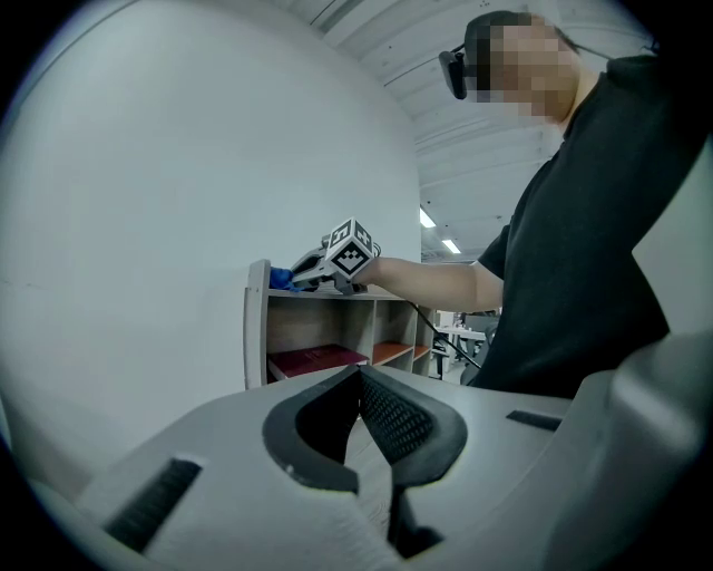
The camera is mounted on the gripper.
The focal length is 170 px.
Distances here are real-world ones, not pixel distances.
- Euclidean the point at (419, 213)–the point at (393, 204): 13.5 in
- the point at (223, 307) distance from lens: 12.4 in
- camera range to the point at (448, 136): 50.4 in
- distance the point at (242, 281) to the point at (361, 162): 26.7 in
- deeper of the point at (393, 204) and the point at (466, 332): the point at (466, 332)
